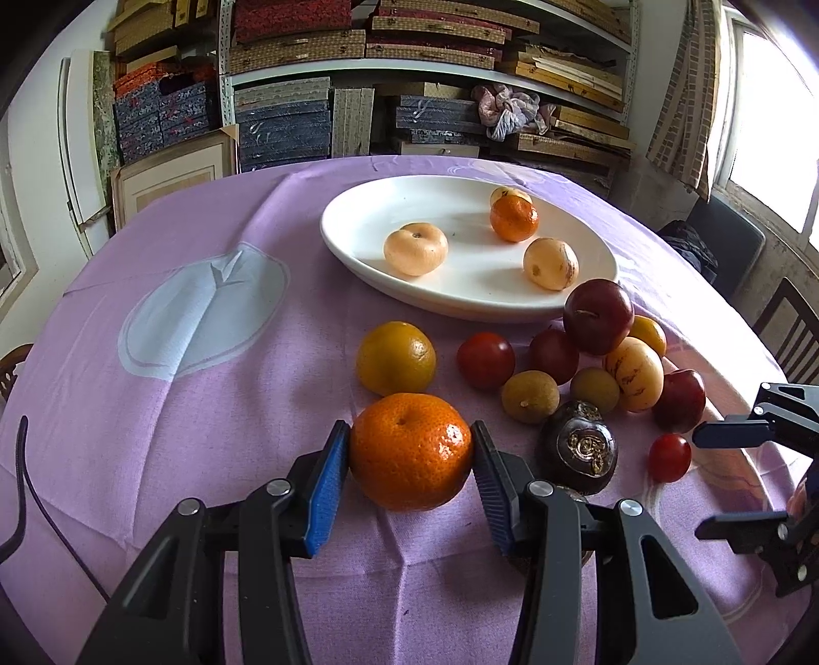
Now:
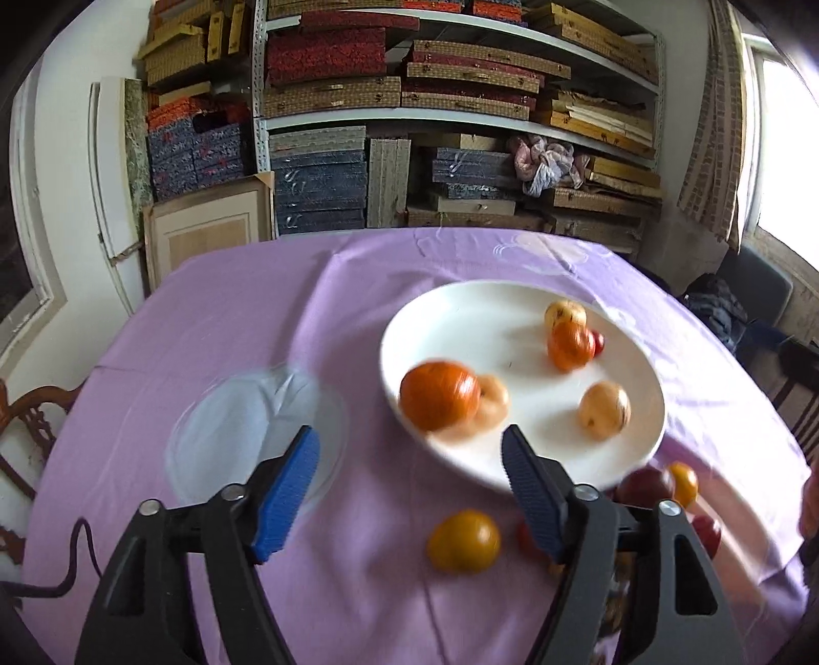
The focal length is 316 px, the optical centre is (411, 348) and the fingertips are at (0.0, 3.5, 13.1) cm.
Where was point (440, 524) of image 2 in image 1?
[367, 337]
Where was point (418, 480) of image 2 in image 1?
[354, 322]
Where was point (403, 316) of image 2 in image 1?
[346, 195]
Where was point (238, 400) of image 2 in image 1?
[190, 280]
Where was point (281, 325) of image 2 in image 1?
[237, 225]
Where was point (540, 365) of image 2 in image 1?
[486, 238]
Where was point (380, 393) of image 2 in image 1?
[322, 248]
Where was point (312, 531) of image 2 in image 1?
[240, 370]
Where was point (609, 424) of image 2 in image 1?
[555, 270]
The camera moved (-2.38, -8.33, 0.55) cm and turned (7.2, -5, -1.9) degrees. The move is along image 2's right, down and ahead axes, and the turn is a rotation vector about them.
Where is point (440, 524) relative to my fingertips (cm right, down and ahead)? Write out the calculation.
Match in image 1: (367, 337)
Lens distortion: too large to triangulate
Estimated depth: about 15.4 cm
Right of the camera: about 1.6 cm
Down from the camera: about 9.6 cm
Offset = (right, down, depth) - fingertips = (1.6, 9.6, 15.4) - (0.0, 3.5, 13.1) = (1.6, 6.1, 2.3) cm
Would the fingertips close on that exact spot? no
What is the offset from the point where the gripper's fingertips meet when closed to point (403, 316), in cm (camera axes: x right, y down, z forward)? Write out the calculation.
Match in image 1: (346, 195)
Lens distortion: too large to triangulate
Estimated depth: about 28.5 cm
Right of the camera = (x - centre x) * depth / focal length = (403 - 411) * 28.5 / 316 = -0.7 cm
Down from the camera = (y - centre y) * depth / focal length = (316 - 348) * 28.5 / 316 = -2.9 cm
Offset = (right, down, depth) - fingertips = (-0.7, -2.9, 28.5) - (0.0, 3.5, 13.1) = (-0.7, -6.4, 15.4) cm
Would the fingertips close on that exact spot? no
